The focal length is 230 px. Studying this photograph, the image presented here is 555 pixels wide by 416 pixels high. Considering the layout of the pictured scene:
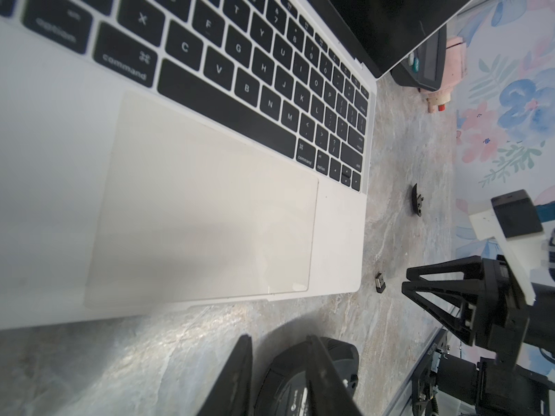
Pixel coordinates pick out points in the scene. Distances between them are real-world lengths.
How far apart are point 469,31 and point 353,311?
79.5 centimetres

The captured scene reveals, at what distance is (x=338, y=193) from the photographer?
213 millimetres

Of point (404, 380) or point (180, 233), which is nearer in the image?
point (180, 233)

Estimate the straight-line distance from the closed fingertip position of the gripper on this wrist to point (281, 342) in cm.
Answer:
8.8

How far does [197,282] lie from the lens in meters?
0.123

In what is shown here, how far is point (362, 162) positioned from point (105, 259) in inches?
8.99

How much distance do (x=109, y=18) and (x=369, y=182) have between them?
0.249m

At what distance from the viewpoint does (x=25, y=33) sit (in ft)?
0.267

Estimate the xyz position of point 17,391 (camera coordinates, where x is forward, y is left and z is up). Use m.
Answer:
(0.082, 0.091, -0.061)

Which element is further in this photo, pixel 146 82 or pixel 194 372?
pixel 194 372

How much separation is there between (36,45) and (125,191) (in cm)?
5.3

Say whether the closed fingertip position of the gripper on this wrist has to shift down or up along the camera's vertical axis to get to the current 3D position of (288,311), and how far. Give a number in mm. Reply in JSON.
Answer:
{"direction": "down", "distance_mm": 22}

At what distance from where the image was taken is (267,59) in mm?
154

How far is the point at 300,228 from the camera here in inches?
7.01

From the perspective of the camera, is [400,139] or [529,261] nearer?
[529,261]

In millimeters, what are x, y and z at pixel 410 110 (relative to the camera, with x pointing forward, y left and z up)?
(364, -209, 143)

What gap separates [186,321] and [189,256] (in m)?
0.032

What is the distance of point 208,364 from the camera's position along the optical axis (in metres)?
0.132

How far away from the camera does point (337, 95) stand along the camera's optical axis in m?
0.211

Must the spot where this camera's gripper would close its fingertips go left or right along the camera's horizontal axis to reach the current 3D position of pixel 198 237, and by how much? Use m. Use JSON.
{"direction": "left", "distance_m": 0.043}

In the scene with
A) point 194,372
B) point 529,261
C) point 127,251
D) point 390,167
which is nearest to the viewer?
point 127,251

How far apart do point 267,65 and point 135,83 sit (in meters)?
0.083

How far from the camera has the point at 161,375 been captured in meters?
0.115

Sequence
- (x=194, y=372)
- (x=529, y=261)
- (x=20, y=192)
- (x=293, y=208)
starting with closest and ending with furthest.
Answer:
(x=20, y=192) < (x=194, y=372) < (x=293, y=208) < (x=529, y=261)

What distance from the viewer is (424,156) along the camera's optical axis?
414mm

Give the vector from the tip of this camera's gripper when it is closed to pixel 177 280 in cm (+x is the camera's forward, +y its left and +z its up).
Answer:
(2.2, 5.1, 1.8)

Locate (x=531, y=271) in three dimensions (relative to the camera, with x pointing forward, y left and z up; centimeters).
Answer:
(21.3, -23.7, -5.6)
